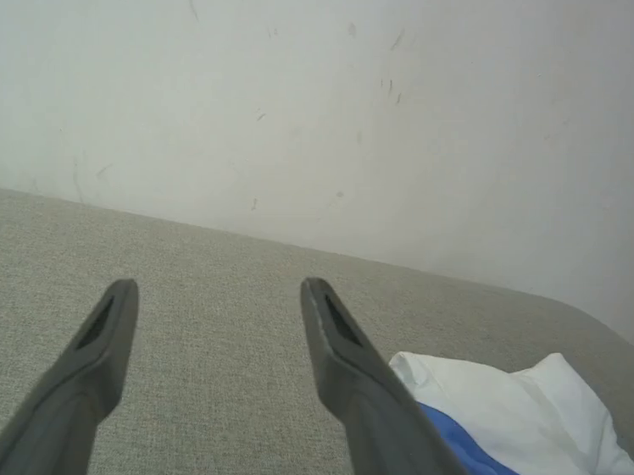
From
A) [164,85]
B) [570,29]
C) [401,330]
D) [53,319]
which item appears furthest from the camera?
[570,29]

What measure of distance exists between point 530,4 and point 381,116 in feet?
0.73

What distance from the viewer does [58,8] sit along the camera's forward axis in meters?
0.42

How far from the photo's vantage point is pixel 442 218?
713 mm

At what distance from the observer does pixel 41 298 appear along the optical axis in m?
0.26

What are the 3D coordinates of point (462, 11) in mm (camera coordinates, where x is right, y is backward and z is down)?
(178, -552, -282)

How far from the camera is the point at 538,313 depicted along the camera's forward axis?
1.949ft

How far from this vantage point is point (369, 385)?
0.07m

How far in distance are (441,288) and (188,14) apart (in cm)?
44.0

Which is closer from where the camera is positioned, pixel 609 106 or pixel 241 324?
pixel 241 324

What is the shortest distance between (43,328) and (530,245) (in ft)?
2.50

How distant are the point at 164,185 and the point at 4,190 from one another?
0.20m

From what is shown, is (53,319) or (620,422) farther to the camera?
(620,422)

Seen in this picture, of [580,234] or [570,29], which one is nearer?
[570,29]

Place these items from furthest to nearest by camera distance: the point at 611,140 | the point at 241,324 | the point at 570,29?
the point at 611,140 → the point at 570,29 → the point at 241,324

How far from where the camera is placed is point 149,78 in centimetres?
48.4

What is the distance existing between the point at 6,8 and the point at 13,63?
0.196 ft

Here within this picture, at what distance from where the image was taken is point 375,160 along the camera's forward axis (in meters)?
0.63

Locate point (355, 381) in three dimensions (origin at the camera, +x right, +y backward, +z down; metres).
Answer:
(0.006, -0.076, 0.025)

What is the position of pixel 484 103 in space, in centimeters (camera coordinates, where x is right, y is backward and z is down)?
(22.7, -62.7, -18.6)

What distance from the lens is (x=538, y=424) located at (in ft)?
1.06

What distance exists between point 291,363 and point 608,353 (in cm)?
45.1

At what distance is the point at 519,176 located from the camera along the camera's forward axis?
70.6 centimetres
